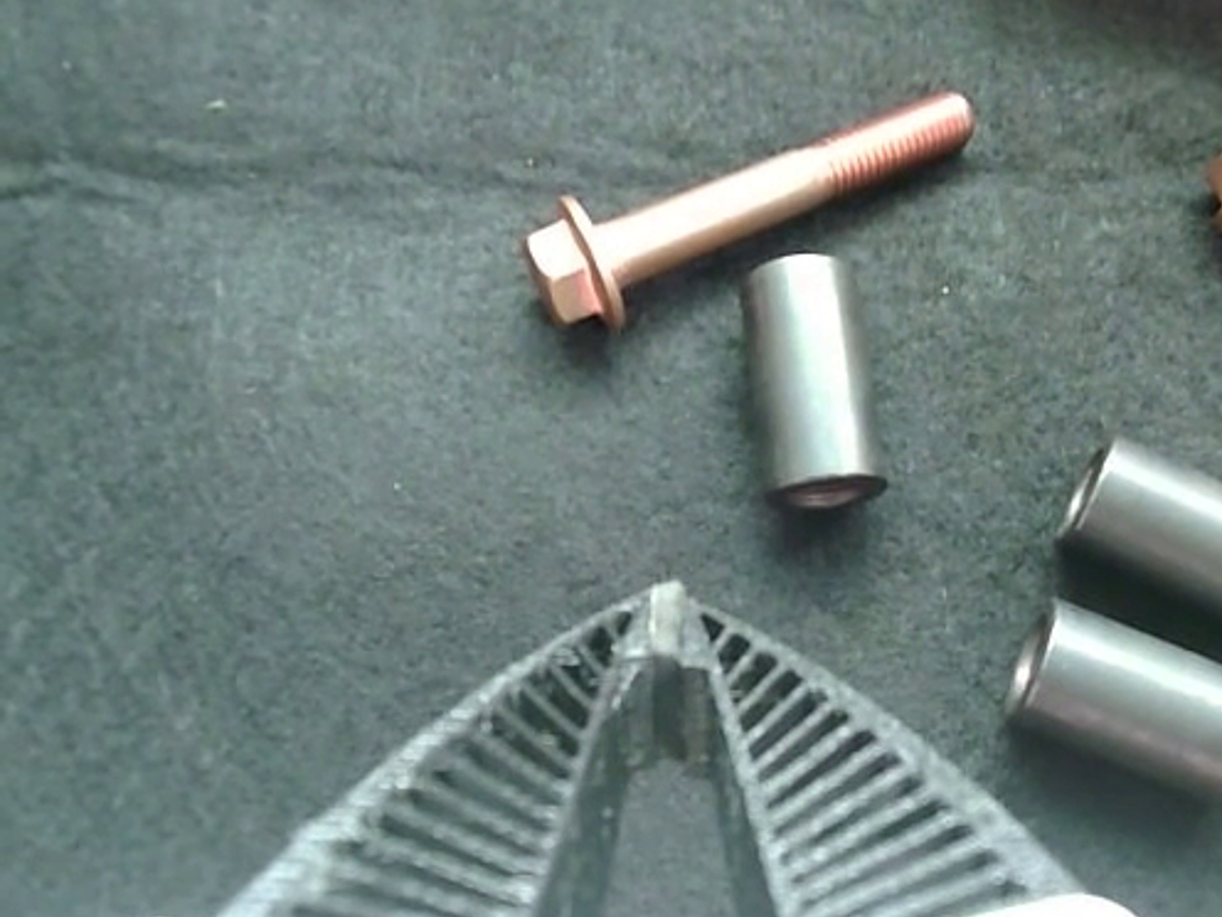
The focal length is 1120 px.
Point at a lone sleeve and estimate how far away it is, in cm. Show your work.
Pixel: (816, 380)
Edges: (785, 256), (829, 506)
Apparent size = √((829 − 785)² + (506 − 256)²) = 254 px
True size ≈ 3.5 cm
Distance from the camera = focal length × true size ÷ apparent size = 1120 × 3.5 ÷ 254 = 15.4 cm
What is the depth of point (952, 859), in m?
0.091
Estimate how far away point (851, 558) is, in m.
0.154
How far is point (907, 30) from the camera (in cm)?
17.5
